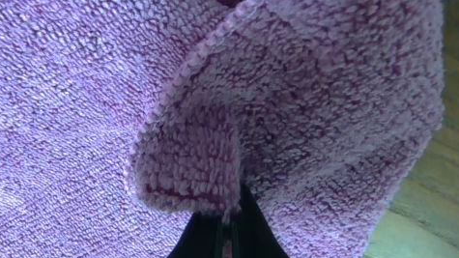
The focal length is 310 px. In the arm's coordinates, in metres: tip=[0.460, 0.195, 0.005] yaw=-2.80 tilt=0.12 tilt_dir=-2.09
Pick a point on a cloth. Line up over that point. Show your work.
Cloth: pixel (196, 154)
Spot straight below the gripper: (218, 183)
Offset right in the image ~ -0.006 m
Offset up in the image ~ 0.021 m
Image right, in the arm's axes = (cos(yaw), sin(yaw)) = (cos(-2.80), sin(-2.80)) = (-0.942, -0.335)
Image up, in the arm's axes = (-sin(yaw), cos(yaw)) = (0.335, -0.942)
Move = offset right * image right + offset up * image up = -0.006 * (-0.942, -0.335) + 0.021 * (0.335, -0.942) = (0.013, -0.018) m
New position = tip + move = (0.460, 0.195) + (0.013, -0.018) = (0.473, 0.177) m
Distance to move = sqrt(0.013**2 + (-0.018)**2) = 0.022 m
Lined up already (within 0.02 m)? 0.022 >= 0.02, so no
